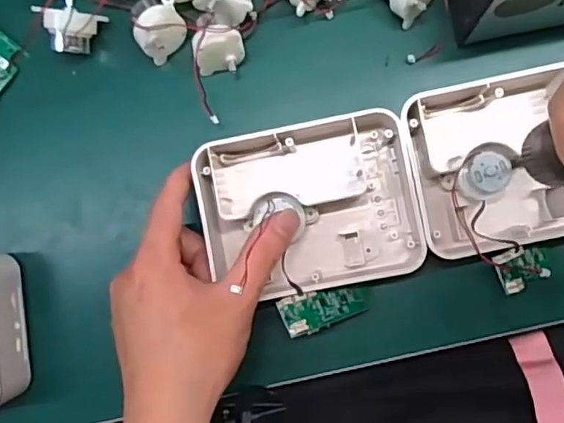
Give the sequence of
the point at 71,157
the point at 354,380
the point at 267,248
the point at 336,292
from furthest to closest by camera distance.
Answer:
the point at 354,380, the point at 71,157, the point at 336,292, the point at 267,248

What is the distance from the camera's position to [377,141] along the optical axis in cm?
36.5

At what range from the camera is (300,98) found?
1.267 feet

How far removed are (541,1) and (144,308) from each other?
0.883 feet

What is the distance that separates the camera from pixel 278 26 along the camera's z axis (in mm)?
378

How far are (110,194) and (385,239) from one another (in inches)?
7.31

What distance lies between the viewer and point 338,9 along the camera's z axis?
37.3cm

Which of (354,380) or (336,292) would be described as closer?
(336,292)

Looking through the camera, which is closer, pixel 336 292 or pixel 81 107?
pixel 336 292

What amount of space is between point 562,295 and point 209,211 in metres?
0.229

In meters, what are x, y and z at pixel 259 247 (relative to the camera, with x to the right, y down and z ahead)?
(-0.012, 0.020, 0.315)

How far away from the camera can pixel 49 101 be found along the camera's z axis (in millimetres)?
390

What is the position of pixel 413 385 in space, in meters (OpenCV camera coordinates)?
(0.106, 0.140, 0.450)

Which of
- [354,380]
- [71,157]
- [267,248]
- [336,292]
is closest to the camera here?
[267,248]

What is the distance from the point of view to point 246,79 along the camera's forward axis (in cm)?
38.2

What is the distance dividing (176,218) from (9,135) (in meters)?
0.149

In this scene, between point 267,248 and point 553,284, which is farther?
point 553,284

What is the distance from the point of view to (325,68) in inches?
15.06

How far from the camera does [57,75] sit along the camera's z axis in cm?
39.0

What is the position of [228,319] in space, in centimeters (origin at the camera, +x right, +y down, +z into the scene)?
(-2.8, 5.7, 30.1)

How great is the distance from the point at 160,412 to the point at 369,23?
0.270 m

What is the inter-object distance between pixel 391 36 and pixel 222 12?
4.40 inches

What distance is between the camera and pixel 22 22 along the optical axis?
1.272ft
